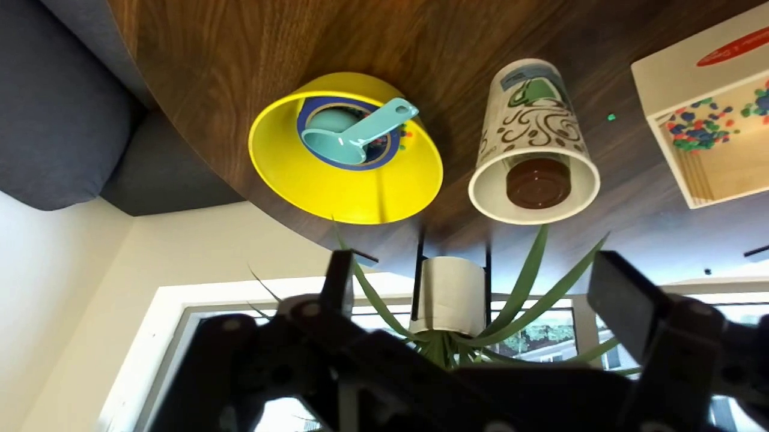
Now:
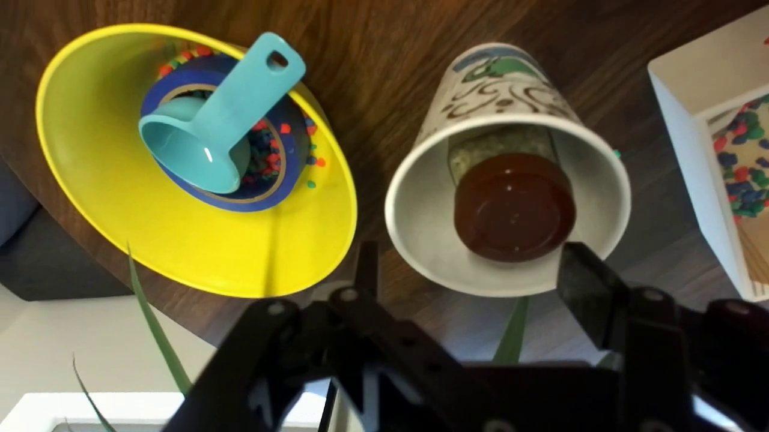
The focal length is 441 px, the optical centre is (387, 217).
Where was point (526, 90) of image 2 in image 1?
[545, 118]
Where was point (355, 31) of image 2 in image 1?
[434, 57]
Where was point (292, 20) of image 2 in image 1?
[392, 53]
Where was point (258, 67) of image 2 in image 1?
[390, 112]
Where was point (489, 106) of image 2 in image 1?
[524, 136]
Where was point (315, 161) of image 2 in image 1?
[405, 134]
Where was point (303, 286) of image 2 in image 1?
[407, 215]
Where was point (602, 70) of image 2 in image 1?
[600, 69]
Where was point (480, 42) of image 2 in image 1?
[519, 58]
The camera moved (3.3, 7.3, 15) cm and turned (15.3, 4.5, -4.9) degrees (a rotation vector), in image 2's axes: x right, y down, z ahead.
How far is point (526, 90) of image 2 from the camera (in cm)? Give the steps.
In image 1: (545, 118)
Lens distortion: small
With the camera's turn undone = (545, 118) rotated by (-15.3, -4.5, 4.9) degrees = (507, 250)
Shift in y = 250 − 90 = 160 px
Pixels from centre = 250 − 217 = 33 px
Depth = (focal length × move down − pixels from centre × move ahead) / shift = (441 × 7.3 − 33 × 15) / 160 = (3219.3 − 495) / 160 = 2724.3 / 160 = 17.0 cm
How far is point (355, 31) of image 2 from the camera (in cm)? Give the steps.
In image 1: (434, 57)
Lens distortion: small
With the camera's turn undone = (434, 57) rotated by (-15.3, -4.5, 4.9) degrees = (405, 184)
Shift in y = 184 − 31 = 153 px
Pixels from centre = 184 − 217 = -33 px
Depth = (focal length × move down − pixels from centre × move ahead) / shift = (441 × 7.3 − (-33) × 15) / 153 = (3219.3 − (-495)) / 153 = 3714.3 / 153 = 24.3 cm
